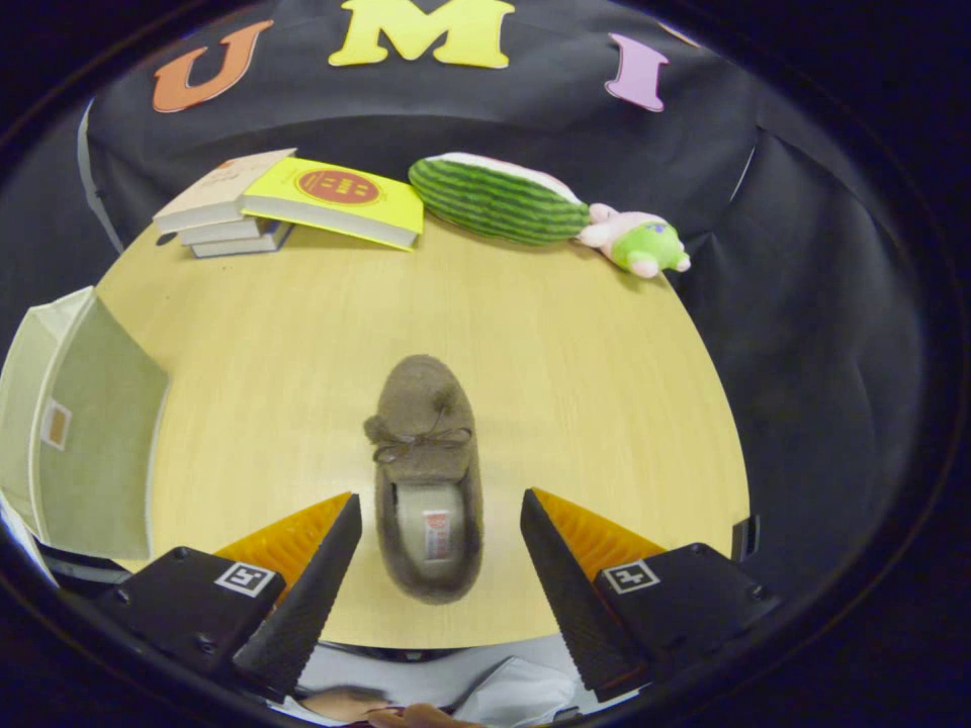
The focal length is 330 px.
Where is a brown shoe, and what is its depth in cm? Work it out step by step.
Position in the image: (427, 475)
Edge pixels: (375, 485), (480, 473)
Apparent size = sqrt((480 - 375)^2 + (485 - 473)^2) = 106 px
Real size: about 7.4 cm
Distance from the camera = focal length * real size / apparent size = 330 * 7.4 / 106 = 23.0 cm
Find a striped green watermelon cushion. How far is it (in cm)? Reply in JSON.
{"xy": [496, 197], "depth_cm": 40.4}
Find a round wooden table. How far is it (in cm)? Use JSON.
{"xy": [591, 384], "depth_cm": 36.1}
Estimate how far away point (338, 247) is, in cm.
45.2
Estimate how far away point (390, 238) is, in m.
0.437
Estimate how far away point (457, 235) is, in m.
0.486
